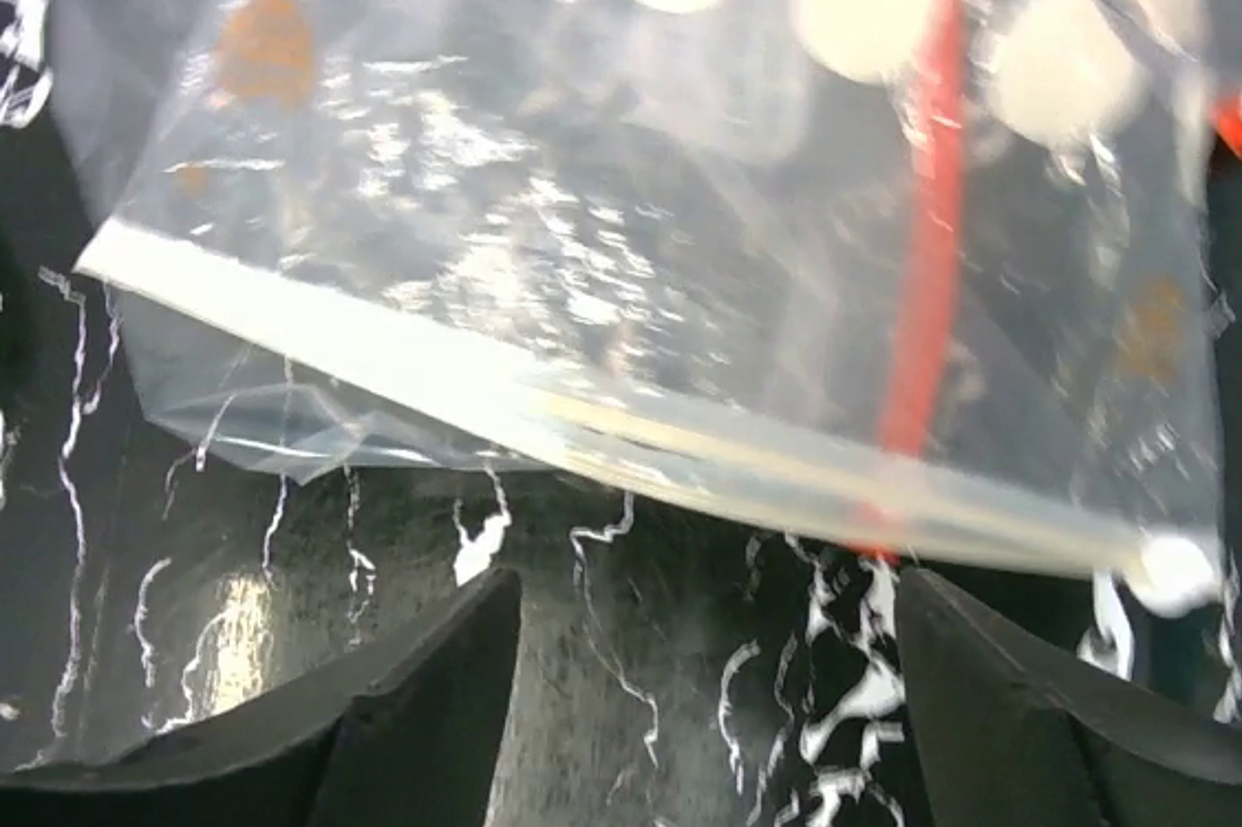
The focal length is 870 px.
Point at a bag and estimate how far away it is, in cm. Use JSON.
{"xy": [585, 201], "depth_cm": 20.0}
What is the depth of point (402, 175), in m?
0.189
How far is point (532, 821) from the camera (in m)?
0.249
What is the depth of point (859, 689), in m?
0.238
